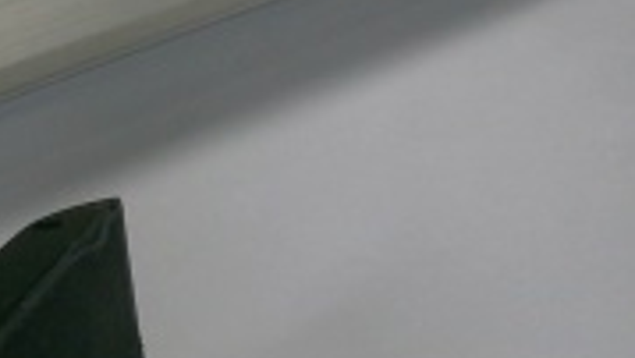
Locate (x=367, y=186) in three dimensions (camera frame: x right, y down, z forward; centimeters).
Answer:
(1.6, 0.3, 24.9)

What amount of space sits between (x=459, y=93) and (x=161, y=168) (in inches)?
4.28

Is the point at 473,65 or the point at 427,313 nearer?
the point at 427,313

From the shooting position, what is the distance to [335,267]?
0.746ft

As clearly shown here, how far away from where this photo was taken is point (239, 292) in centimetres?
21.9

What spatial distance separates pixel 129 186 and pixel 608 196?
0.513 feet

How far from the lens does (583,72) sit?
29.4 centimetres

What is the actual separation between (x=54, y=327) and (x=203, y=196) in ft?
0.511

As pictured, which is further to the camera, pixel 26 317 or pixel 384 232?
pixel 384 232

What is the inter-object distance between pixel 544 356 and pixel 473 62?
0.394 feet

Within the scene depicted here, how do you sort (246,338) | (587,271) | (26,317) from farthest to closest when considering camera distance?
(587,271) → (246,338) → (26,317)

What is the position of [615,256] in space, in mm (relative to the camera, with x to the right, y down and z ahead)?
(95, 25, 241)

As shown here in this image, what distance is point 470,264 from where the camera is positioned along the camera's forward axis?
234 mm

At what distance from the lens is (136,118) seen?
256 millimetres

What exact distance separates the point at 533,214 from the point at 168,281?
0.118 m

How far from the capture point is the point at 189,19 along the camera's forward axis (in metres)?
0.275

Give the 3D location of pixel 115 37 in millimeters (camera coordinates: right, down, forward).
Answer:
(-66, -45, 261)

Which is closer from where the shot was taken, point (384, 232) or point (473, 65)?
point (384, 232)

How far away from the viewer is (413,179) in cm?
25.2

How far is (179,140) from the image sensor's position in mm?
252

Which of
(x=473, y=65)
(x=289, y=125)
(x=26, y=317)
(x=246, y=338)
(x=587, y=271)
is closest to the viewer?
(x=26, y=317)

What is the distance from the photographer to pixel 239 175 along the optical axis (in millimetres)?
246

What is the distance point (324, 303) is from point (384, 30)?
0.397 feet
